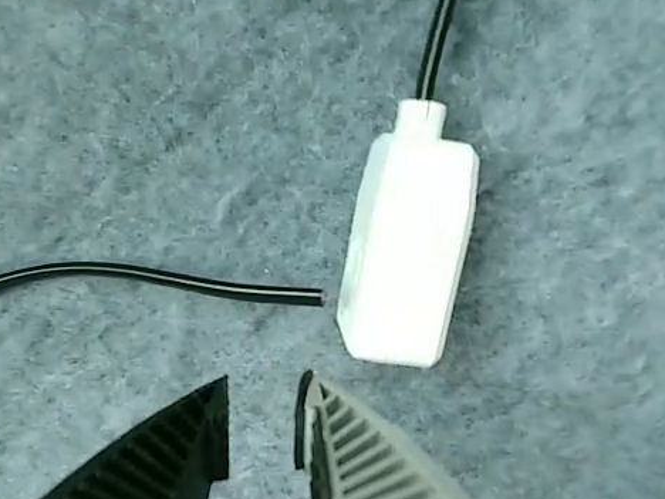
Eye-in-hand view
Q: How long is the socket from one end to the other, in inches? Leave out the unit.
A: 2.2
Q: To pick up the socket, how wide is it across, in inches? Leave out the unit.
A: 1.0
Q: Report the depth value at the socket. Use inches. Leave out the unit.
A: 5.3
